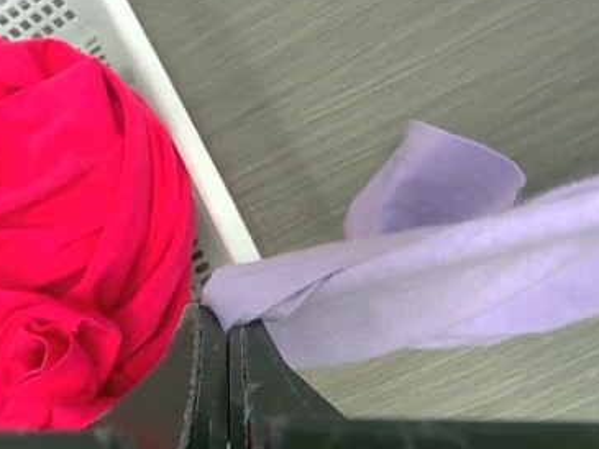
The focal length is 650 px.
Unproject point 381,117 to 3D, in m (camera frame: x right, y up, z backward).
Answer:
(0.053, 0.070, -0.434)

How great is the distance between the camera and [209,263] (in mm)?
435

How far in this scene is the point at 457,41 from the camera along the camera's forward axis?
1.426 ft

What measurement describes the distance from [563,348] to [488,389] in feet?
0.156

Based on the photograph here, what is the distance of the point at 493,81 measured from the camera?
0.422 m

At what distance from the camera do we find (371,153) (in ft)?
1.408

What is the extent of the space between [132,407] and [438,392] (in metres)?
0.325

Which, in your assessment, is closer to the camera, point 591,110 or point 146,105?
point 146,105

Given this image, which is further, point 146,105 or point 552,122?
point 552,122

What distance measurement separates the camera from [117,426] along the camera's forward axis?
0.252 ft

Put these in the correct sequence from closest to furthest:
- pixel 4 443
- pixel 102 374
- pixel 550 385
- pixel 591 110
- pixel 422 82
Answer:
pixel 4 443 < pixel 102 374 < pixel 550 385 < pixel 591 110 < pixel 422 82

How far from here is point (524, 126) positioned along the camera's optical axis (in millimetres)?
411

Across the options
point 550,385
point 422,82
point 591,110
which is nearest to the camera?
point 550,385

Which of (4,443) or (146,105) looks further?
(146,105)

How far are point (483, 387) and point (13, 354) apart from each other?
0.262m

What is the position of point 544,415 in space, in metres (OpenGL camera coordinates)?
(0.136, -0.107, -0.369)

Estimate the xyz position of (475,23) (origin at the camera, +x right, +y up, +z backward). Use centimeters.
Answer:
(11.3, 13.1, -43.5)

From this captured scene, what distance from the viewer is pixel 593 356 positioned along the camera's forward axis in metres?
0.371

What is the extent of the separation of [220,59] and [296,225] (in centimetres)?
14.0

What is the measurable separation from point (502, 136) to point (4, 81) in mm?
293

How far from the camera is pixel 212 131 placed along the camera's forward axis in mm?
459

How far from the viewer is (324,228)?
1.391 ft
